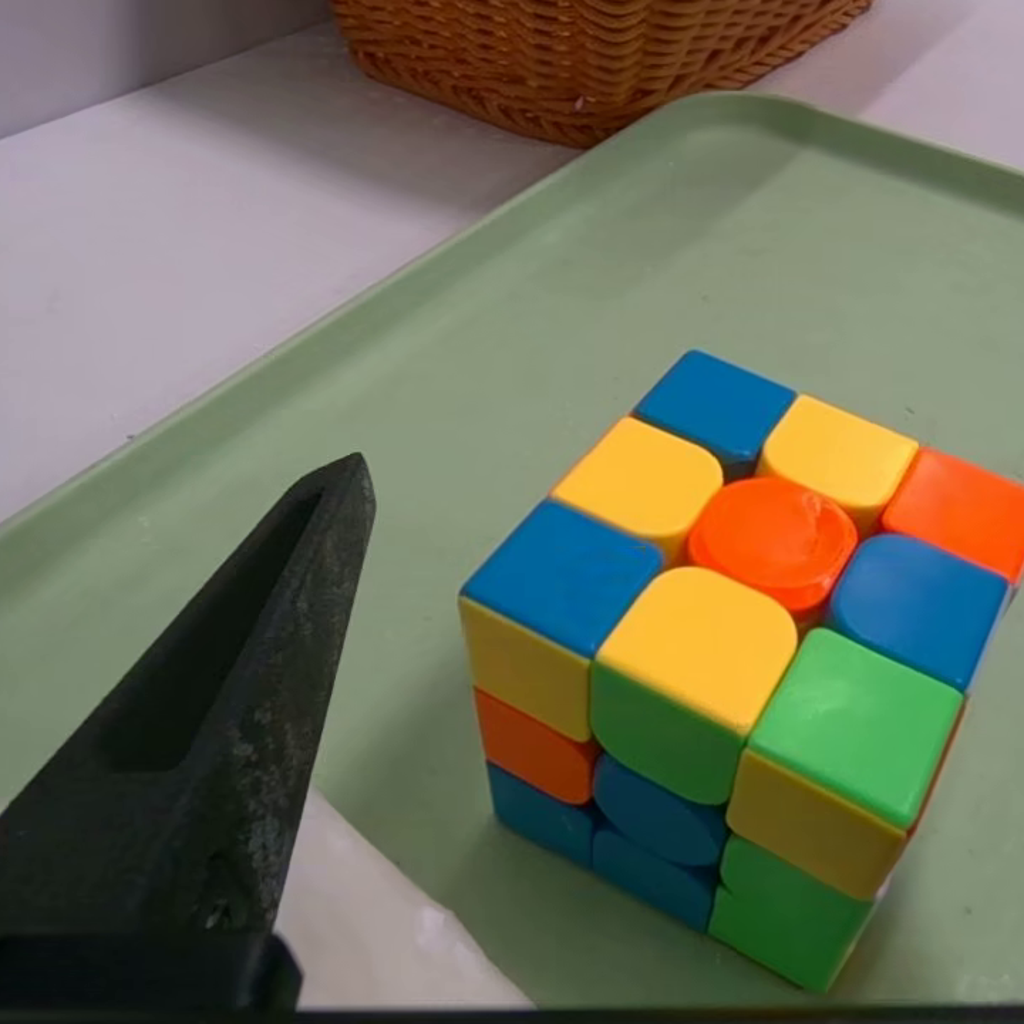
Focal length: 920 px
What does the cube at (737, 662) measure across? 5.4 cm
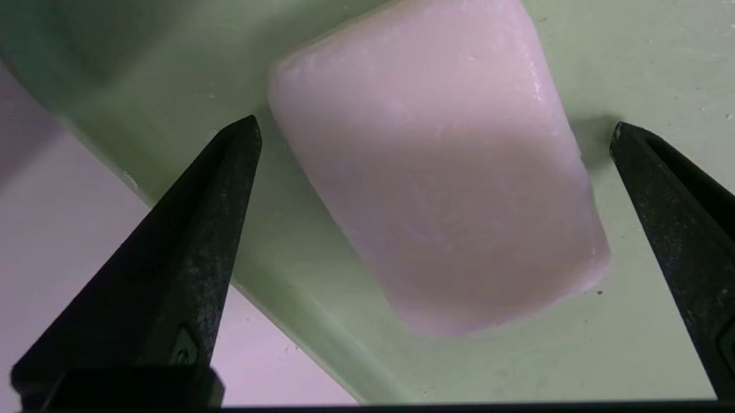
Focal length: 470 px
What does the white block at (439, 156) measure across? 5.8 cm
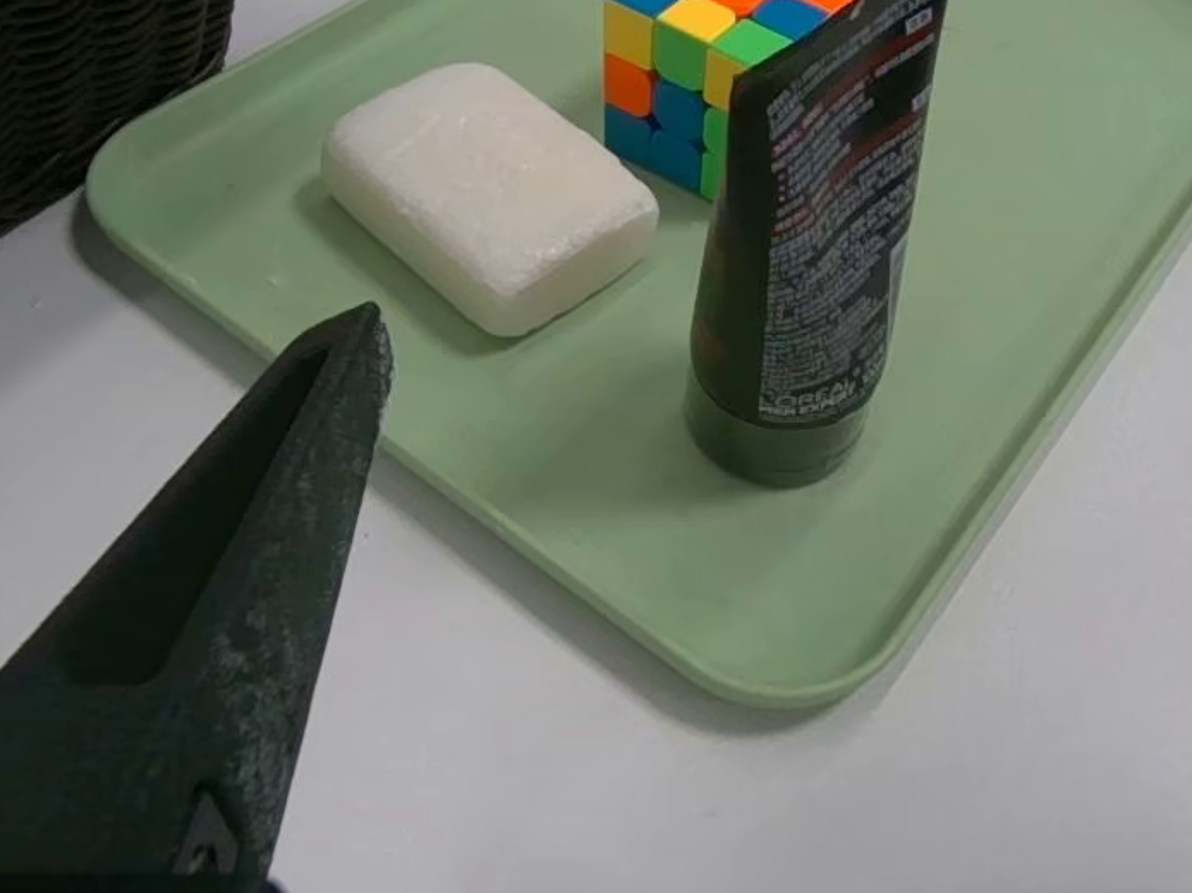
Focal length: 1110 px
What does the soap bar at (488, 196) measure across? 8.6 cm
